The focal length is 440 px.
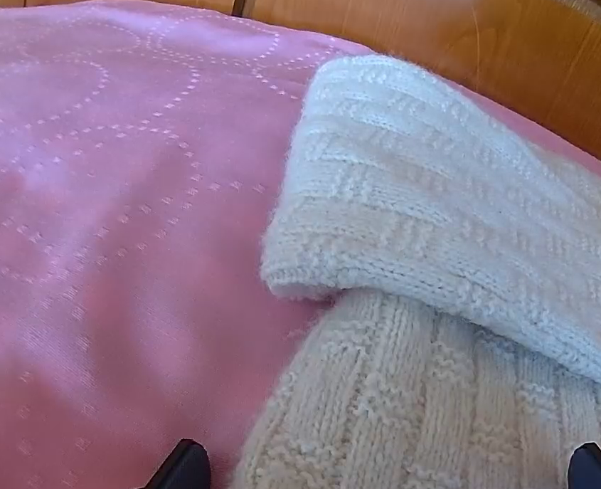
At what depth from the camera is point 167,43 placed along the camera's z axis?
1.010 ft

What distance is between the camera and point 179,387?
4.77 inches

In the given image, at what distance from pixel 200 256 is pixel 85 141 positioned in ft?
0.336

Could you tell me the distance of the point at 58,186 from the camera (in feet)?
0.570

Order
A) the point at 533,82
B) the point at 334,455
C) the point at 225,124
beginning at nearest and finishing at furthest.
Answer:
1. the point at 334,455
2. the point at 225,124
3. the point at 533,82

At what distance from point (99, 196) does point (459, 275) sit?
143 mm

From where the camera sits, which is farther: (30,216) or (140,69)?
(140,69)

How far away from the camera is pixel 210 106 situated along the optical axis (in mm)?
233

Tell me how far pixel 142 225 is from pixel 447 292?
0.113 m

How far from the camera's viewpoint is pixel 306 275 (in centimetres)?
12.7

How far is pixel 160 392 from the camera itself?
119mm

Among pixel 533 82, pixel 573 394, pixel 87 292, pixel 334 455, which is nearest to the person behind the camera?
pixel 334 455

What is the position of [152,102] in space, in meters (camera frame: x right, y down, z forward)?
(-0.085, -0.082, 0.231)

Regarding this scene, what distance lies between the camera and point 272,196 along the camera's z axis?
0.183 meters

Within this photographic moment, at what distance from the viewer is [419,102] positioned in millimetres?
178

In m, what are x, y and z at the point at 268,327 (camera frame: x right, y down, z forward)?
(-0.011, 0.026, 0.139)

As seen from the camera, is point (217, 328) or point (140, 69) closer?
point (217, 328)

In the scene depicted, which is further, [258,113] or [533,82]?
[533,82]

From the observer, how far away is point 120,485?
0.097 metres

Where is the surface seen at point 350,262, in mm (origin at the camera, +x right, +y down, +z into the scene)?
(14, 5, 124)

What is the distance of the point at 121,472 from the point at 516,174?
0.183 m

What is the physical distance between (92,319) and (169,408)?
4.1 centimetres

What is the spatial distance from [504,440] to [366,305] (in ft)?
0.185
